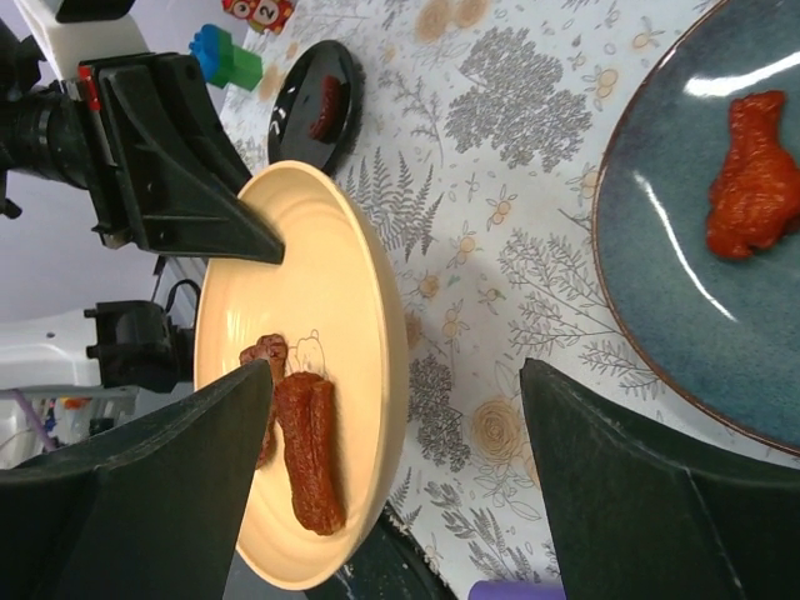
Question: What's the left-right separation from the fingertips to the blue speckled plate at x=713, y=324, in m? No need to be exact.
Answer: Around 0.14 metres right.

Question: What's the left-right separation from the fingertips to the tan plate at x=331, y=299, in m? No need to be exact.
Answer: Around 0.03 metres left.

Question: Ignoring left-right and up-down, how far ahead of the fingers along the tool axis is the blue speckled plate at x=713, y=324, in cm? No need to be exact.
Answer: Roughly 5 centimetres.

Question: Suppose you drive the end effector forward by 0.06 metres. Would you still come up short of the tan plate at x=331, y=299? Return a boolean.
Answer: True

